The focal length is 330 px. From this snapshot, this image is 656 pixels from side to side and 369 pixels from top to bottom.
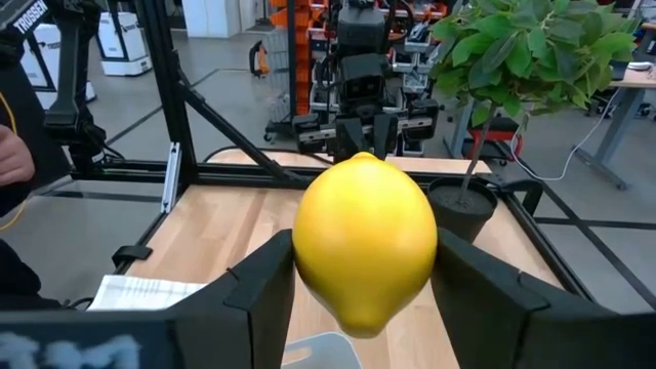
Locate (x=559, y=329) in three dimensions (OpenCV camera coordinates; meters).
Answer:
(0.036, 0.022, 0.051)

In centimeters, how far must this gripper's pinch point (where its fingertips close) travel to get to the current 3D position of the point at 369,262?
2.9

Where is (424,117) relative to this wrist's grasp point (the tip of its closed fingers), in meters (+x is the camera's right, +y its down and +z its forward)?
(0.110, -0.107, 0.311)

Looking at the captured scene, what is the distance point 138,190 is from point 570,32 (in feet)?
8.567

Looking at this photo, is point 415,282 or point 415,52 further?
point 415,52

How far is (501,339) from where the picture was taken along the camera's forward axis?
66 millimetres

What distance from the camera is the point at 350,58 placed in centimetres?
39.2

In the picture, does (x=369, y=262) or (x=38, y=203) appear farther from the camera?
(x=38, y=203)

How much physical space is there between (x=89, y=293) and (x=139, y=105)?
112.06 inches

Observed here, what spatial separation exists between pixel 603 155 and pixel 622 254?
50.46 inches

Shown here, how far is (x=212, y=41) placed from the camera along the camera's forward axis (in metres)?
5.650

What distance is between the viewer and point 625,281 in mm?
1751

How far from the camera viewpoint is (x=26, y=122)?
208.9cm

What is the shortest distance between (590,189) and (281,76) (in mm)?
2670

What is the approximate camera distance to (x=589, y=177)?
2693 millimetres

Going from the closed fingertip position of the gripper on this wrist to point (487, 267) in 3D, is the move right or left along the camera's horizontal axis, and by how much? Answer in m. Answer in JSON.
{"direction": "right", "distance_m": 0.025}

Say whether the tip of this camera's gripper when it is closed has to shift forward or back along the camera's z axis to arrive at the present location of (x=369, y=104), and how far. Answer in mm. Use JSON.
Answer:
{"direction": "forward", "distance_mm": 306}

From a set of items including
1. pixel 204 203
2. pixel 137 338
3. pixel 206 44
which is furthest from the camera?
pixel 206 44

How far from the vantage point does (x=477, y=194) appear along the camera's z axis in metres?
0.612

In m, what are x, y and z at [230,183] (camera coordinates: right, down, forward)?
(-0.234, -0.007, 0.775)

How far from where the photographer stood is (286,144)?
3.044 metres

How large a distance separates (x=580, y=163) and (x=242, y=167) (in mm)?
3239

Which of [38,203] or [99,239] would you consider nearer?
[99,239]

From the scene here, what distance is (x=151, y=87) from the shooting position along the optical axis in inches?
173.32

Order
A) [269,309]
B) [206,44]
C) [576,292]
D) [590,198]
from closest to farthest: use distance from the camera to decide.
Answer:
1. [269,309]
2. [576,292]
3. [590,198]
4. [206,44]

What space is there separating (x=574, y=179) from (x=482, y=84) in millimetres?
2901

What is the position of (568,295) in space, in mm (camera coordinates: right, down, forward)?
(45, 21, 62)
